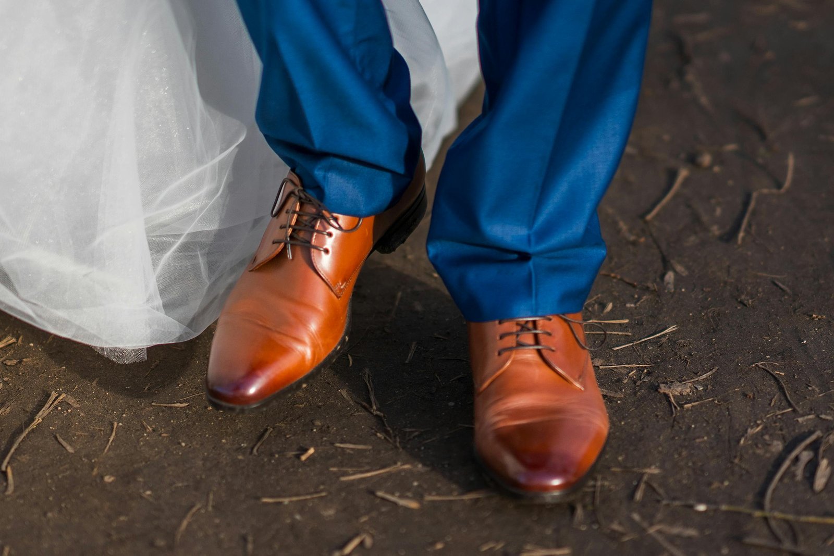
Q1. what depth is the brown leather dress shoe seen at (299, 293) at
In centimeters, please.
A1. About 86.2 cm from the camera.

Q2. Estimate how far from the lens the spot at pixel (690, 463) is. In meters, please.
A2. It's 0.816 m away.

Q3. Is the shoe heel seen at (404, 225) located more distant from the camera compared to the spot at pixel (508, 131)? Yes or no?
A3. yes

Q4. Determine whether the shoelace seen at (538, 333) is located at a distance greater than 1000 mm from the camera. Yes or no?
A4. no

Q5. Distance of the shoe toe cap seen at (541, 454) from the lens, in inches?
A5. The camera is 30.5 in from the shoe toe cap seen at (541, 454).

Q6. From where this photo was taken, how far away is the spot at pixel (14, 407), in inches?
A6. 34.9 in.

